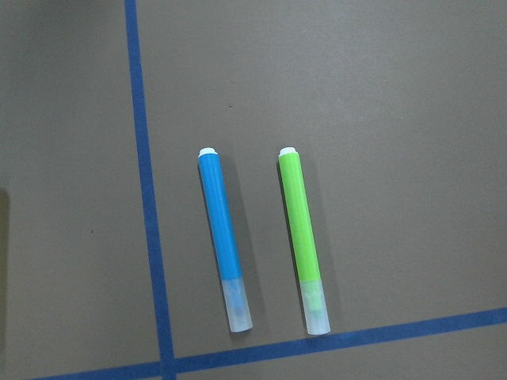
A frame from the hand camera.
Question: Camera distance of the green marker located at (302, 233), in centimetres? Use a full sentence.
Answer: The estimated depth of the green marker located at (302, 233) from the camera is 25.9 centimetres.

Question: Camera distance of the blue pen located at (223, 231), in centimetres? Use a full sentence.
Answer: The estimated depth of the blue pen located at (223, 231) from the camera is 26.1 centimetres.

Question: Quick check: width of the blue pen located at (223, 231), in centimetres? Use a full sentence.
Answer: Width-wise, the blue pen located at (223, 231) comes in at 1.5 centimetres.

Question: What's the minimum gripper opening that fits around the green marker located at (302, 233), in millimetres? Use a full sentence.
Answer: To grasp the green marker located at (302, 233), the gripper must open about 15 millimetres.

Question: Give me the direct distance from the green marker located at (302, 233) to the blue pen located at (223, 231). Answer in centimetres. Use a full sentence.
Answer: Between the green marker located at (302, 233) and the blue pen located at (223, 231), the distance is 5.6 centimetres.

